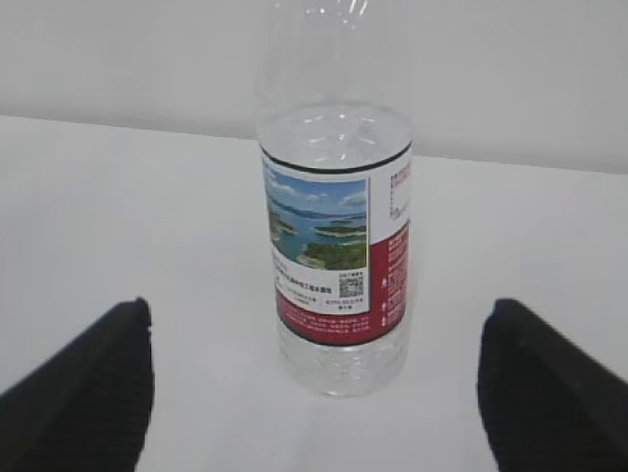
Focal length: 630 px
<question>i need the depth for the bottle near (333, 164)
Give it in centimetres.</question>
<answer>About 23.2 cm from the camera.</answer>
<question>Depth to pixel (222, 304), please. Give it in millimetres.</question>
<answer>About 368 mm.</answer>
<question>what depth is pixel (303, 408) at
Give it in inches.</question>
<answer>About 12.0 in from the camera.</answer>
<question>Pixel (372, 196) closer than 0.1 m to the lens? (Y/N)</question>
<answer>N.</answer>
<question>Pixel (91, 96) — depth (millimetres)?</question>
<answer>Estimated at 576 mm.</answer>
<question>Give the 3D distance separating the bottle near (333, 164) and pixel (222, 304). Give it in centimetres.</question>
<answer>Approximately 16.3 cm.</answer>
